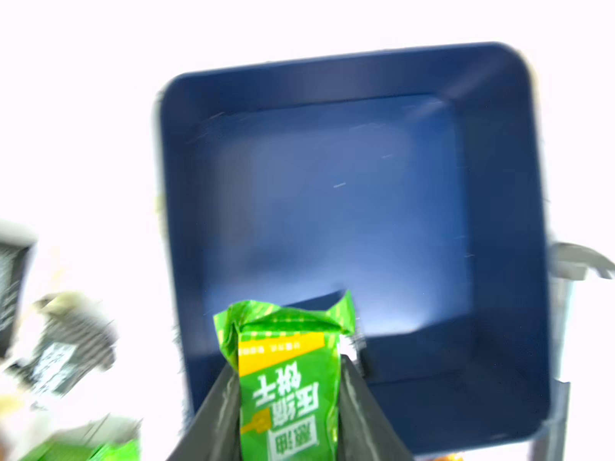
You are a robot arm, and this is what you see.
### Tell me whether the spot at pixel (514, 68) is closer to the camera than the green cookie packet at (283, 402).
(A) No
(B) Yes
A

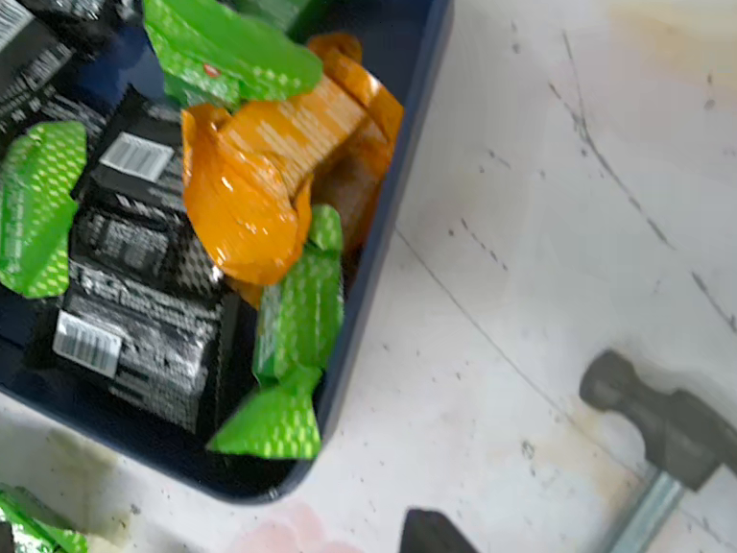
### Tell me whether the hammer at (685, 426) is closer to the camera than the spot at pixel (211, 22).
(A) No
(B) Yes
A

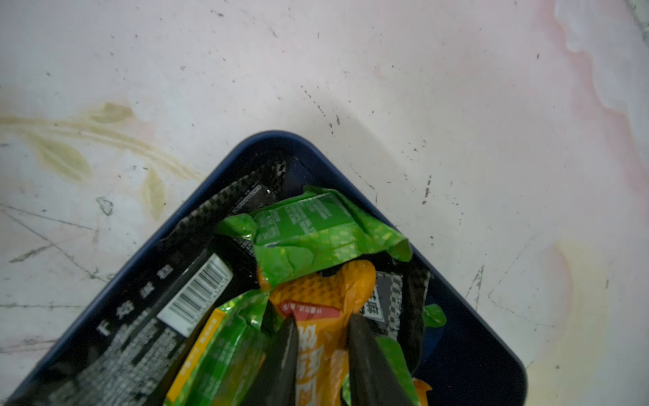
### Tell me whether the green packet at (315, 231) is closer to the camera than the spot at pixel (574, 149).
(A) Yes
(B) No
A

